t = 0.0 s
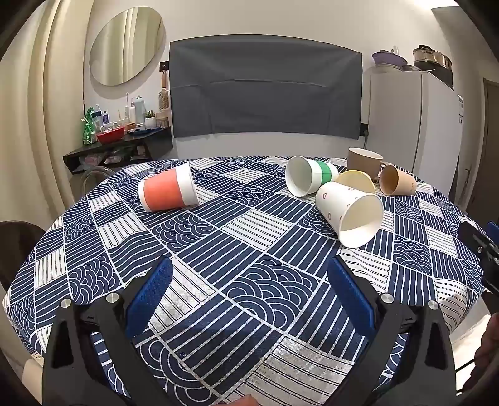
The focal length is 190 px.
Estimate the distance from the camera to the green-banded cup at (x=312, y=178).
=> The estimated depth of the green-banded cup at (x=312, y=178) from the camera is 30.8cm.
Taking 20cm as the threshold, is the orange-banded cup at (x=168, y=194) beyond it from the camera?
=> yes
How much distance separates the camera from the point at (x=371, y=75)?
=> The point at (x=371, y=75) lies at roughly 87.4cm from the camera.
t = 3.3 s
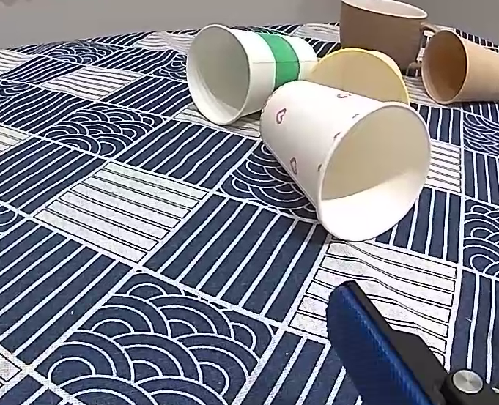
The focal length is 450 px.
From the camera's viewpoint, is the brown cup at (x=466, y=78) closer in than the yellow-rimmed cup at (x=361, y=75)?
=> no
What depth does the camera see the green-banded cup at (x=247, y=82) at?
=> The distance from the camera to the green-banded cup at (x=247, y=82) comes out to 33.5cm.
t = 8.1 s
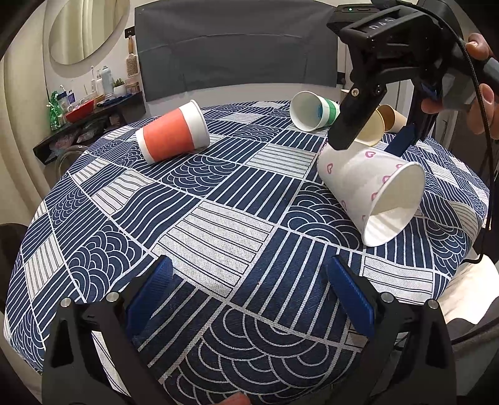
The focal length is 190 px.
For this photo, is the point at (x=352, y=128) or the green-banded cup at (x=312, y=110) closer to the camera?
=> Between the point at (x=352, y=128) and the green-banded cup at (x=312, y=110), the one that comes first in depth is the point at (x=352, y=128).
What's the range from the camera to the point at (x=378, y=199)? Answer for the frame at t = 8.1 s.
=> In camera coordinates, the point at (x=378, y=199) has a depth of 10.0cm.
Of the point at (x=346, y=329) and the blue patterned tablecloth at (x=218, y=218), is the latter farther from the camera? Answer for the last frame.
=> yes
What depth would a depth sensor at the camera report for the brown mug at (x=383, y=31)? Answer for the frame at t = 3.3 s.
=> The distance from the camera to the brown mug at (x=383, y=31) comes out to 43.4cm.
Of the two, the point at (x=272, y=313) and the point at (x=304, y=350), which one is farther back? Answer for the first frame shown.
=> Comparing the point at (x=272, y=313) with the point at (x=304, y=350), the object at greater depth is the point at (x=272, y=313).
